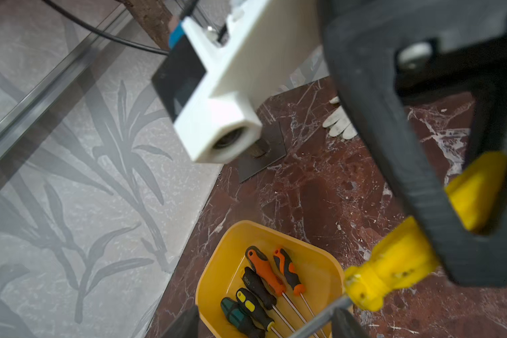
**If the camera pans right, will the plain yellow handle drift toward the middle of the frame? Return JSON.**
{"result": "yes"}

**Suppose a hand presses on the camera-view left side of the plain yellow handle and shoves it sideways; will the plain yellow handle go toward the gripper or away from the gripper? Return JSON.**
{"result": "away from the gripper"}

